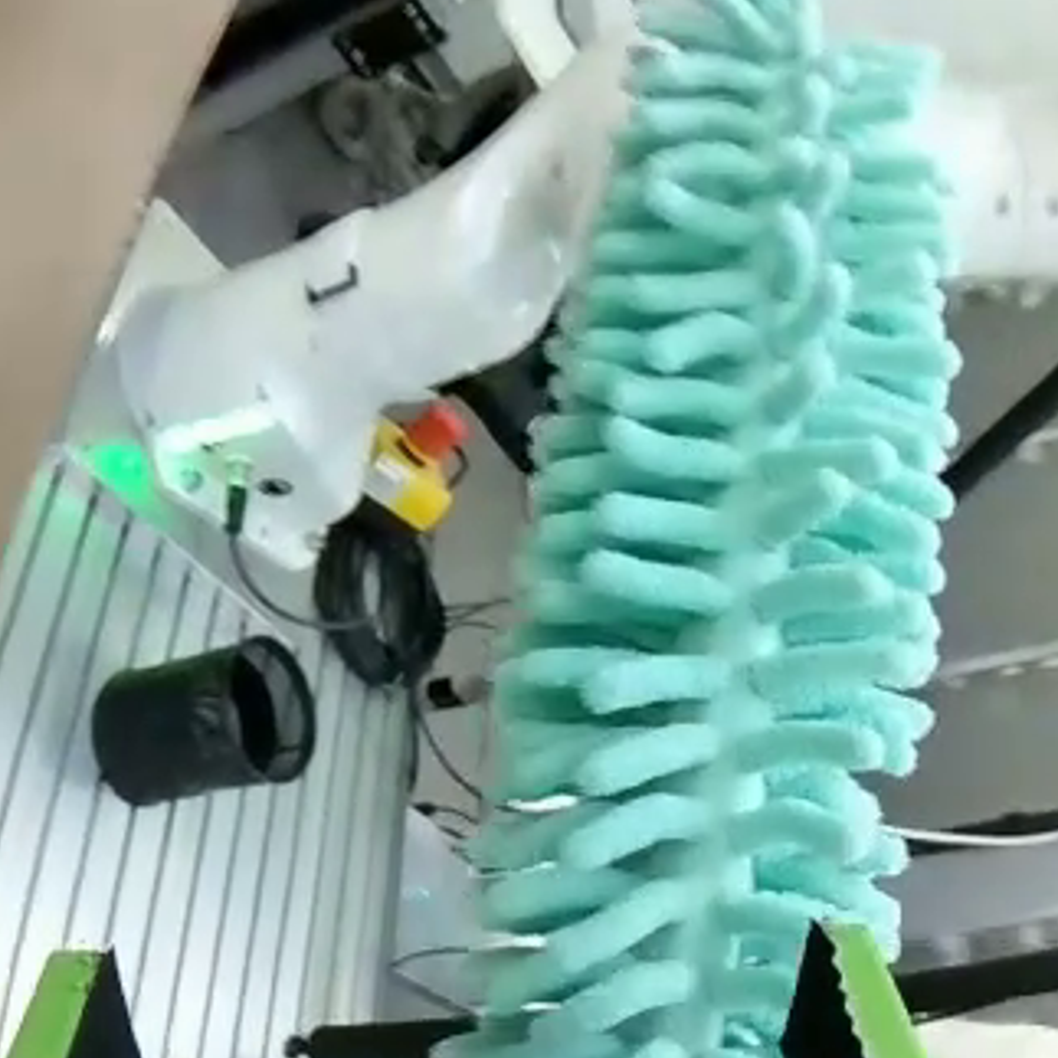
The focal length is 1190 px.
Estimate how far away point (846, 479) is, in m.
0.182
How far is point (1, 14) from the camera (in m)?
0.480
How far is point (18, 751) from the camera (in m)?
0.602
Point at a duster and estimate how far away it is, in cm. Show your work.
Location: (722, 601)
Edges: (522, 590), (936, 656)
Size in pixels = √((936 − 522)² + (656 − 590)²) = 419 px
Physical size ≈ 7.1 cm
Depth = focal length × physical size / size in pixels = 1190 × 7.1 / 419 = 20.2 cm
